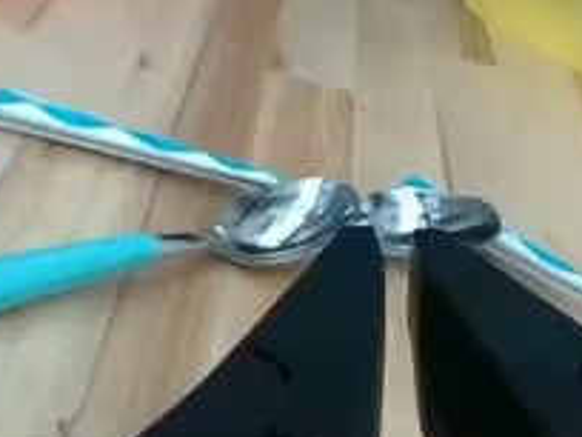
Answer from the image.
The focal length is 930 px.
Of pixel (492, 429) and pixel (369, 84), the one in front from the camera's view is pixel (492, 429).
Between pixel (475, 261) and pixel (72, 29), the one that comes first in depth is pixel (475, 261).
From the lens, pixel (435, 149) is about 433 millimeters away.
